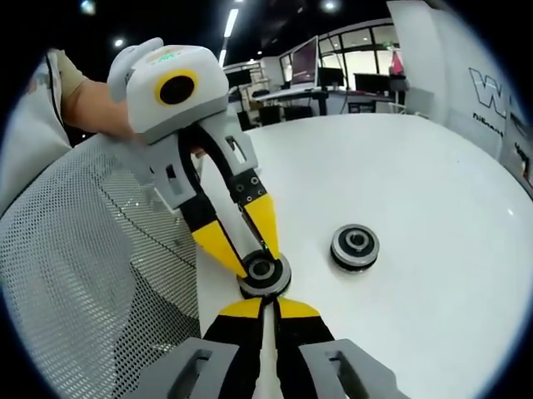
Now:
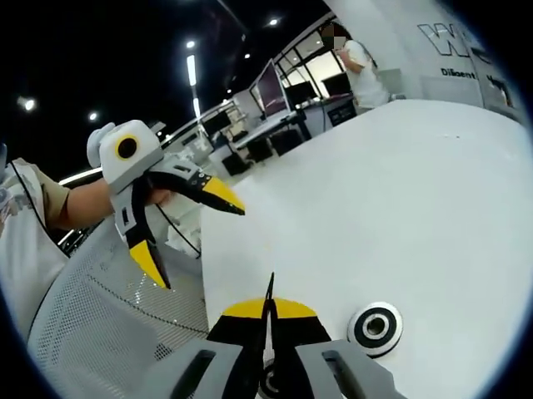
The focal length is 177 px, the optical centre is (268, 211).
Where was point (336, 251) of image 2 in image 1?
[328, 191]
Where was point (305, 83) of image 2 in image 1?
[337, 70]
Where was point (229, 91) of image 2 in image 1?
[259, 52]
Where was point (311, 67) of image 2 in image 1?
[349, 58]
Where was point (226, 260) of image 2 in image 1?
hidden
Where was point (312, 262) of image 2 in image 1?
[307, 193]
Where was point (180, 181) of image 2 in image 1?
moved
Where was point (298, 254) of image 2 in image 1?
[296, 186]
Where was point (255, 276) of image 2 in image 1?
hidden
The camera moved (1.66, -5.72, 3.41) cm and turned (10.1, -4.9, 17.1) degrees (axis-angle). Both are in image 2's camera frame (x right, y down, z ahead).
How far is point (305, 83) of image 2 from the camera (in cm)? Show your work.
Match in image 1: (337, 70)
Lens distortion: too large to triangulate
Estimated depth ≈ 200.8 cm
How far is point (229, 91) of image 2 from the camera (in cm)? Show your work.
Match in image 1: (259, 52)
Lens distortion: too large to triangulate
Estimated depth ≈ 380.6 cm
